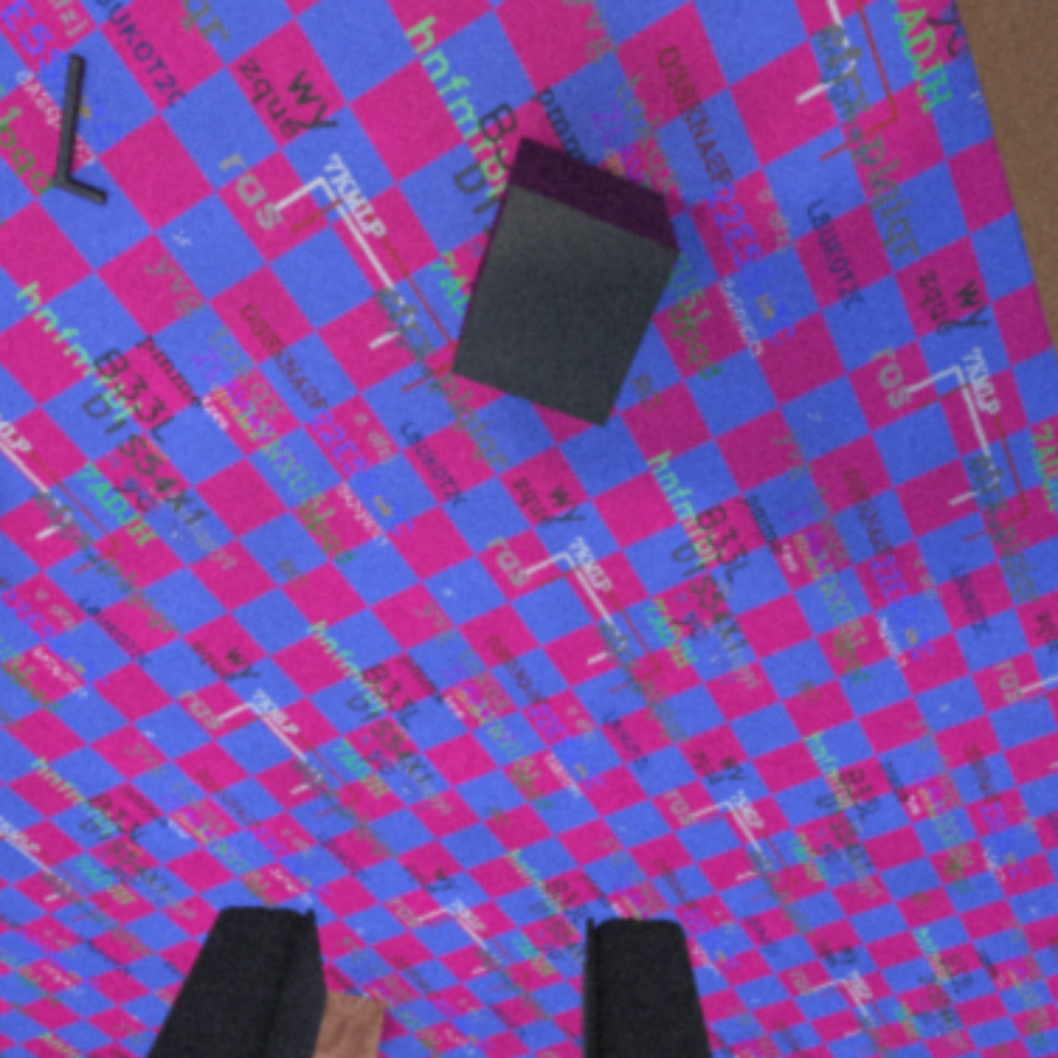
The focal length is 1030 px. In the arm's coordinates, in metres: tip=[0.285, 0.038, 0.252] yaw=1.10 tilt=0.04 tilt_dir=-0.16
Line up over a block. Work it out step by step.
Block: pixel (566, 285)
Going straight down, the gripper lands at: (522, 307)
Gap right in the picture ≈ 0.012 m
Gap up in the picture ≈ 0.006 m
Picture right, in the arm's axes = (cos(yaw), sin(yaw)) = (cos(1.10), sin(1.10)) = (0.454, 0.891)
Picture up, in the arm's axes = (-sin(yaw), cos(yaw)) = (-0.891, 0.454)
Move = gap right × picture right + gap up × picture up = 0.012 × (0.454, 0.891) + 0.006 × (-0.891, 0.454) = (0.000, 0.013) m
Goal = tip + move = (0.285, 0.038) + (0.000, 0.013) = (0.285, 0.051) m
Length of the move = √(0.000² + 0.013²) = 0.013 m
Already lined up (within 0.02 m)? 0.013 < 0.02, so yes
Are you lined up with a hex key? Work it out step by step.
Hex key: pixel (68, 136)
Going straight down, the gripper lands at: (522, 307)
Gap right in the picture ≈ -0.135 m
Gap up in the picture ≈ 0.025 m
Picture right, in the arm's axes = (cos(yaw), sin(yaw)) = (cos(1.10), sin(1.10)) = (0.454, 0.891)
Picture up, in the arm's axes = (-sin(yaw), cos(yaw)) = (-0.891, 0.454)
Move = gap right × picture right + gap up × picture up = -0.135 × (0.454, 0.891) + 0.025 × (-0.891, 0.454) = (-0.084, -0.109) m
Goal = tip + move = (0.285, 0.038) + (-0.084, -0.109) = (0.201, -0.071) m
Length of the move = √((-0.084)² + (-0.109)²) = 0.138 m
Lined up (within 0.02 m)? 0.138 ≥ 0.02, so no
